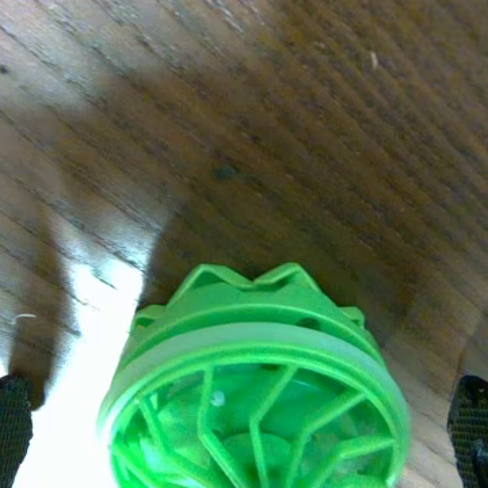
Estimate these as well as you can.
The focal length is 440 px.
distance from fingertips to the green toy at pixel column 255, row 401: 3.4cm
